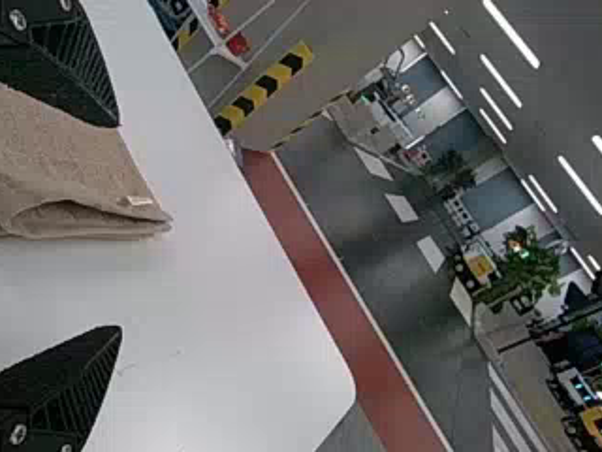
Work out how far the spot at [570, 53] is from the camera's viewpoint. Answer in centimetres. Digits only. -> 557.4
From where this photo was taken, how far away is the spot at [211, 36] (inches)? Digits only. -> 81.6
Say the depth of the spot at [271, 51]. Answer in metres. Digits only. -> 2.320
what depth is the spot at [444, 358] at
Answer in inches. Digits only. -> 167.7
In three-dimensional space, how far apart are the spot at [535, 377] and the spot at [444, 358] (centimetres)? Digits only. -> 566.0
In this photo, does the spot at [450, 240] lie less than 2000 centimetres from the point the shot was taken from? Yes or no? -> yes
